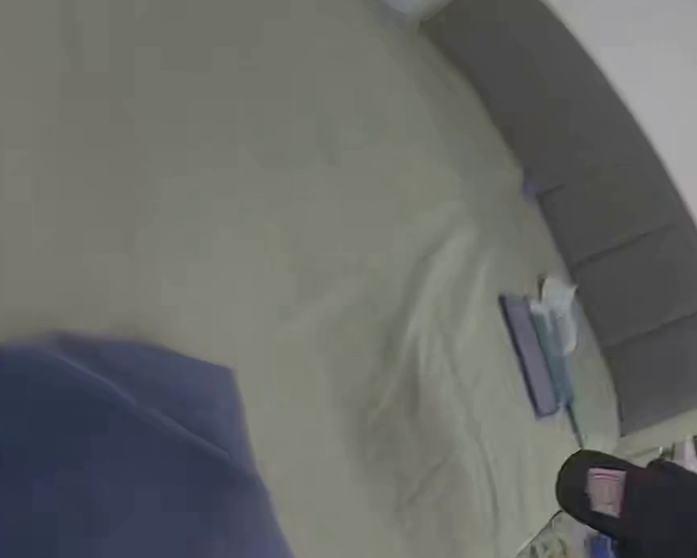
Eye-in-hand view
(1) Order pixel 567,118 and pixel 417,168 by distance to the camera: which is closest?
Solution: pixel 417,168
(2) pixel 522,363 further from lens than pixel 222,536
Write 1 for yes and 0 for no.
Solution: 1
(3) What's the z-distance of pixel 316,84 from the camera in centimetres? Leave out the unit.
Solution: 46.3
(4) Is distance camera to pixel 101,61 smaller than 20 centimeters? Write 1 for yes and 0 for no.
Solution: 0
